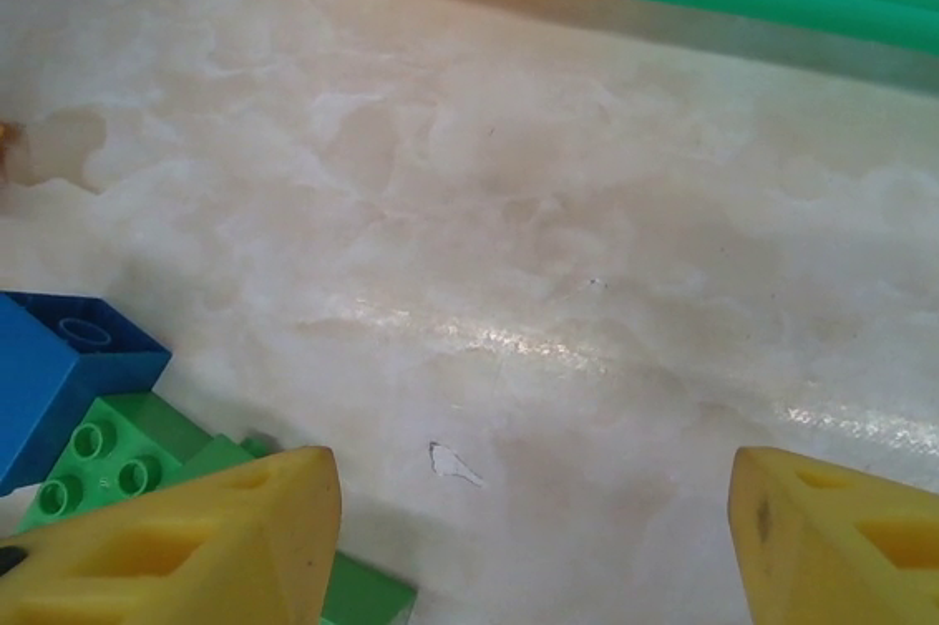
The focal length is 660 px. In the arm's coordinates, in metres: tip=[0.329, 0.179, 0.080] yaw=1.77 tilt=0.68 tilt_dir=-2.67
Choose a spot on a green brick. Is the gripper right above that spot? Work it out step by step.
Green brick: at (135, 441)
Going straight down, the gripper lands at: (592, 432)
Gap right in the picture ~ -0.113 m
Gap up in the picture ~ -0.003 m
Picture right, in the arm's axes = (cos(yaw), sin(yaw)) = (cos(1.77), sin(1.77)) = (-0.198, 0.980)
Picture up, in the arm's axes = (-sin(yaw), cos(yaw)) = (-0.980, -0.198)
Move = gap right * picture right + gap up * picture up = -0.113 * (-0.198, 0.980) + (-0.003) * (-0.980, -0.198) = (0.025, -0.110) m
New position = tip + move = (0.329, 0.179) + (0.025, -0.110) = (0.354, 0.069) m
Length of the move = sqrt(0.025**2 + (-0.110)**2) = 0.113 m
Lined up (within 0.02 m)? 0.113 >= 0.02, so no
